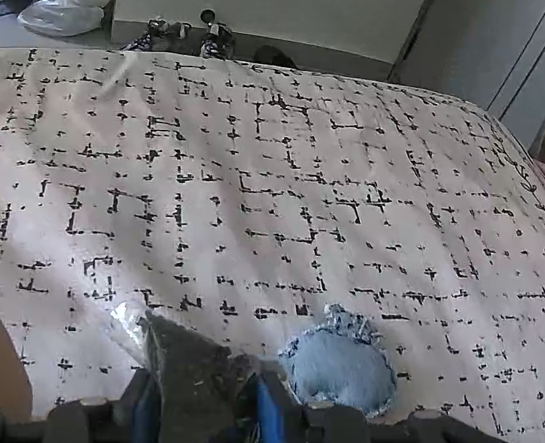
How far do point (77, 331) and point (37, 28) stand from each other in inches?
51.17

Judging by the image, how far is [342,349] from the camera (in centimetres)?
25.3

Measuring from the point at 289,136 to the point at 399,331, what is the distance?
181 millimetres

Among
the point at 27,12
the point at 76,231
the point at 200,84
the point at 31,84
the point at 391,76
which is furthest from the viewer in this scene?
the point at 391,76

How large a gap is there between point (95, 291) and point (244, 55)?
1.266 meters

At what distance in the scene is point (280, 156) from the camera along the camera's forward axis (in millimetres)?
377

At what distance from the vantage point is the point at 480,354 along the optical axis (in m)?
0.299

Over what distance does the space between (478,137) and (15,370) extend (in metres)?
0.479

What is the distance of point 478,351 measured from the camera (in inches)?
11.84

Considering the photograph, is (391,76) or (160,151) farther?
(391,76)

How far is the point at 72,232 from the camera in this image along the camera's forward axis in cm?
26.1

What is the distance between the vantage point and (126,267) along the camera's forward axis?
25.5 centimetres

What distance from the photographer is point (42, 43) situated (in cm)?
121.1

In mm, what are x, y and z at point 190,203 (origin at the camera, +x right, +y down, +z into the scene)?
(-52, -12, 311)

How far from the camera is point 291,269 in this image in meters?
0.301

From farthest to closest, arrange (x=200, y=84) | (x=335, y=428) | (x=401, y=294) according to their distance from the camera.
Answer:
(x=200, y=84) > (x=401, y=294) > (x=335, y=428)

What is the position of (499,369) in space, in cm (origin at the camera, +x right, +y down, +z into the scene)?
(15.5, 9.4, 29.4)

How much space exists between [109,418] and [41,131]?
11.18 inches

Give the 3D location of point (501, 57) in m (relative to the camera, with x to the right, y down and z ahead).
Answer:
(0.620, -0.445, 1.164)

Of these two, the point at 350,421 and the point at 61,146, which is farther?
the point at 61,146

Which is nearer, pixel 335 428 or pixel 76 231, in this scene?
pixel 335 428

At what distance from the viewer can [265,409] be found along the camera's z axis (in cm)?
11.9

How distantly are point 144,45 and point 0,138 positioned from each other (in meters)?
0.962
